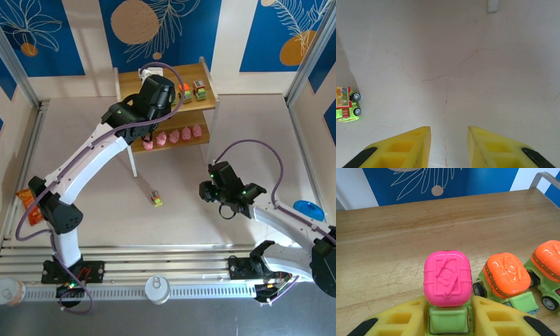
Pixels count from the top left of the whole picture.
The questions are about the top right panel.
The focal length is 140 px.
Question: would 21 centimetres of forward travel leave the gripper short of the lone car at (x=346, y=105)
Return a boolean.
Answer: False

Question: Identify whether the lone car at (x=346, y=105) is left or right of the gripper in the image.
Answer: Left

